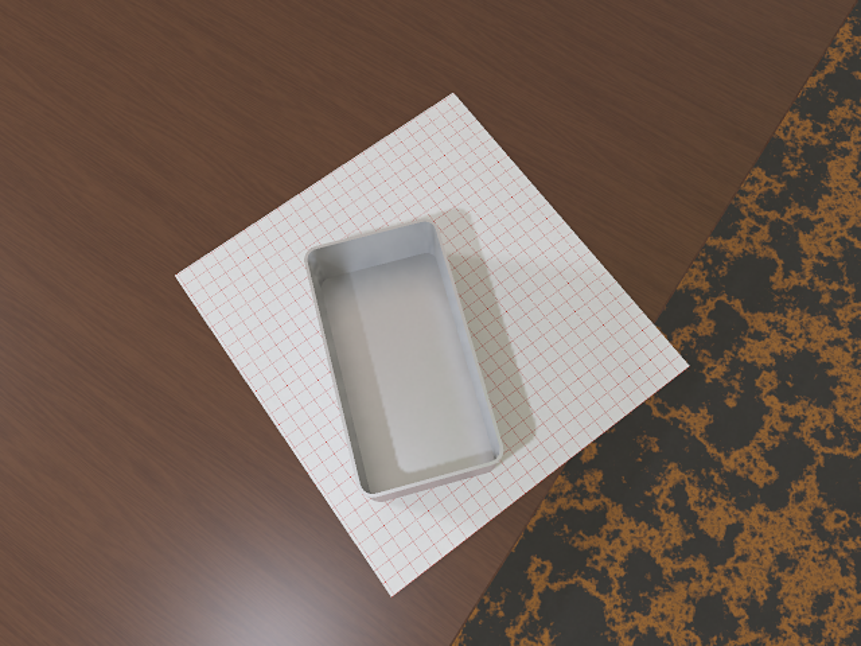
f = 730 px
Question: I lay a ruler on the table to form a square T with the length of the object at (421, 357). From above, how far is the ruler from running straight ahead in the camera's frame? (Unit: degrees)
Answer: 75°

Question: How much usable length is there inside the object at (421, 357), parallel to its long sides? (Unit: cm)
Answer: 20.7 centimeters

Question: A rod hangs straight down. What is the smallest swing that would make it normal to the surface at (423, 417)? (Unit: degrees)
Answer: 0°

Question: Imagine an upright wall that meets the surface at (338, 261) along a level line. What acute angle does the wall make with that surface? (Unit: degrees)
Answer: 0°

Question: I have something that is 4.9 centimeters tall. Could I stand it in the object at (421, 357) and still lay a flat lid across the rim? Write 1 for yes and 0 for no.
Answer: 1

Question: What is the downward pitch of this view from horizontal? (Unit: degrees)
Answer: 74°

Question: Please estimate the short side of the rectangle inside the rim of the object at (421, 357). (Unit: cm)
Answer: 11.0 centimeters

